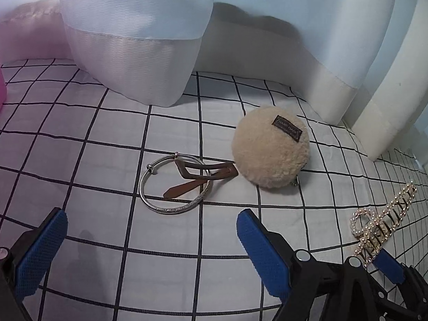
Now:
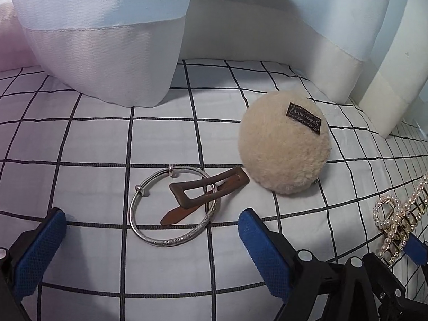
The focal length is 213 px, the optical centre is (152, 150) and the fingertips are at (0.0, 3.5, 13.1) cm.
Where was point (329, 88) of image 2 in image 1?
[323, 109]
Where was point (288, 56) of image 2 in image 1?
[289, 78]
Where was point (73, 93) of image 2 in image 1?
[101, 87]
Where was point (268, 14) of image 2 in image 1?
[274, 40]
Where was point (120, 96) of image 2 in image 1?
[141, 95]
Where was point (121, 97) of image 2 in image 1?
[142, 96]
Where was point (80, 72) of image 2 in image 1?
[111, 71]
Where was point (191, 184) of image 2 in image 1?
[190, 165]
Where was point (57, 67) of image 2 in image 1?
[92, 63]
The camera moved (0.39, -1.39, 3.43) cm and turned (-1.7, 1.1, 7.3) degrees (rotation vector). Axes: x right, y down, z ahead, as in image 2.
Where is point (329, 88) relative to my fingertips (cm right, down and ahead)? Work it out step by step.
Match in image 1: (323, 109)
Lens distortion: too large to triangulate
Estimated depth ≈ 17.1 cm
Right of the camera ≈ 20.2 cm
Down from the camera ≈ -7.1 cm
From the fingertips = (right, down, depth) − fingertips = (20.2, -7.1, 17.1) − (0.0, 3.5, 13.1) = (20.2, -10.6, 4.0) cm
Between the fingers? no
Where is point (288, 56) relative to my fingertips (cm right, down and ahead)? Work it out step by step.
Match in image 1: (289, 78)
Lens distortion: too large to triangulate
Estimated depth ≈ 19.9 cm
Right of the camera ≈ 16.4 cm
Down from the camera ≈ -11.3 cm
From the fingertips = (right, down, depth) − fingertips = (16.4, -11.3, 19.9) − (0.0, 3.5, 13.1) = (16.4, -14.8, 6.8) cm
Between the fingers? no
